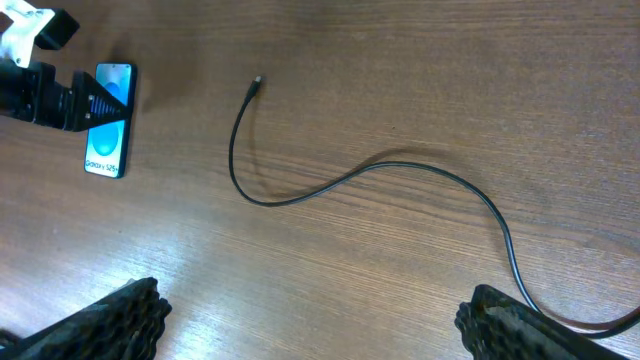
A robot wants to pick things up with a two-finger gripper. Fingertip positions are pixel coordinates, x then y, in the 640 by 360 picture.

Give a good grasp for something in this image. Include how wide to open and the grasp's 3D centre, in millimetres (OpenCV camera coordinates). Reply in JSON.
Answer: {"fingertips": [[450, 199], [479, 168]], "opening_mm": 37, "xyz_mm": [134, 5, 294]}

